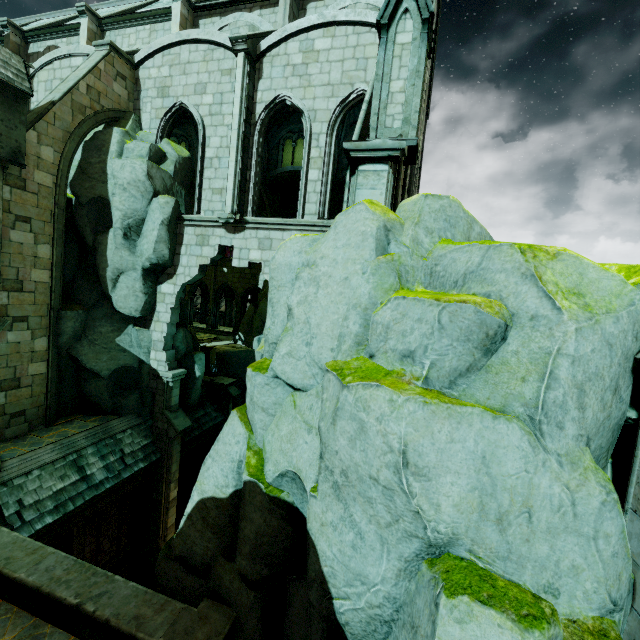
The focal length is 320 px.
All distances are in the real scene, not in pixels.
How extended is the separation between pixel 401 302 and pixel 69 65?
64.2 feet

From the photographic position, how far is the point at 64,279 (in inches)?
486

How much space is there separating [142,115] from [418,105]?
509 inches

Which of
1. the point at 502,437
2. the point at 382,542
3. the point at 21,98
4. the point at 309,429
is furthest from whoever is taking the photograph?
the point at 21,98

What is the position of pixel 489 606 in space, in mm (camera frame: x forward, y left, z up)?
(2807, -1487, -2513)

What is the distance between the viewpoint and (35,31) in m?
19.1

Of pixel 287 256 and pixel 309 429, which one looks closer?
pixel 309 429

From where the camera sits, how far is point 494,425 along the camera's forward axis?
352 centimetres

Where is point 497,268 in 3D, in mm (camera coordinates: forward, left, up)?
(4320, -2396, 695)

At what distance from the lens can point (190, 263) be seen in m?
13.0

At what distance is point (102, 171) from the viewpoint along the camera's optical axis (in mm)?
12430

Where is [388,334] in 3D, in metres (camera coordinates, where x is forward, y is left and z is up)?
(4.61, -0.99, -0.21)

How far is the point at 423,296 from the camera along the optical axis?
4.28 m

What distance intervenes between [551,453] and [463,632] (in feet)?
6.40

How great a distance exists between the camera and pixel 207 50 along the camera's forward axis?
1267 centimetres

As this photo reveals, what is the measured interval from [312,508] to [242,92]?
1341 cm

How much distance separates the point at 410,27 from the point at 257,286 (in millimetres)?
25212

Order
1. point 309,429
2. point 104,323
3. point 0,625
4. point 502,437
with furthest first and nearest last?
point 104,323
point 0,625
point 309,429
point 502,437

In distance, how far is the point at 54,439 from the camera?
11.1 metres

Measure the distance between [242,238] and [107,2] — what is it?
85.4ft

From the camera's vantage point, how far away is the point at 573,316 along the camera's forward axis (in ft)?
11.9

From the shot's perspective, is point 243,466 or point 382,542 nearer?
point 382,542

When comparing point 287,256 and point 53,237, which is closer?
point 287,256
